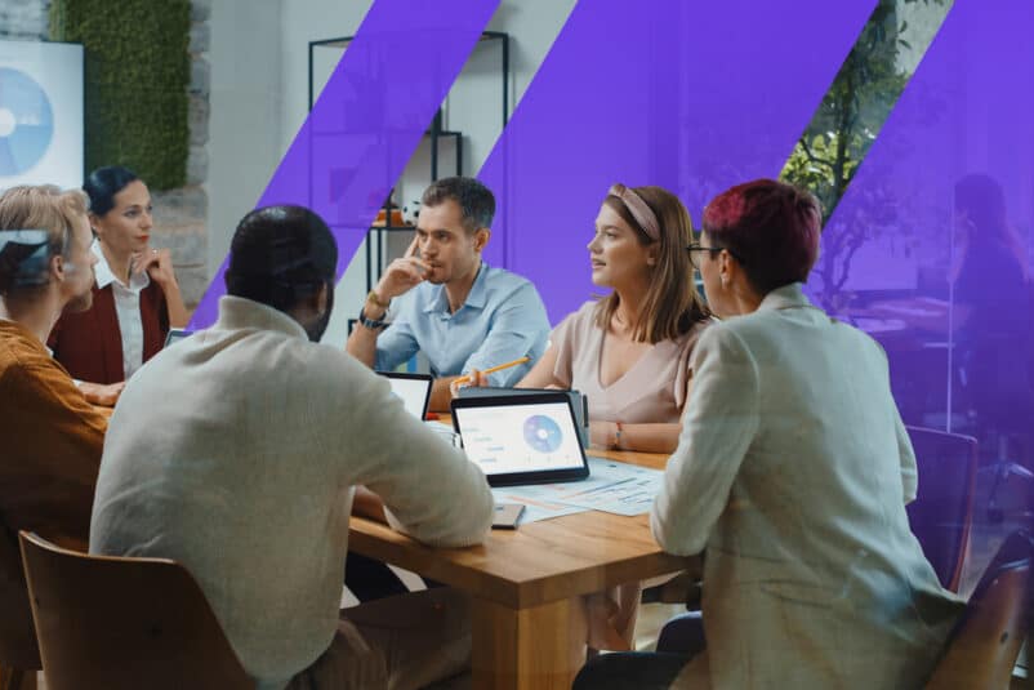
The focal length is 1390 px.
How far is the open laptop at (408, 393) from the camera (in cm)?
218.8
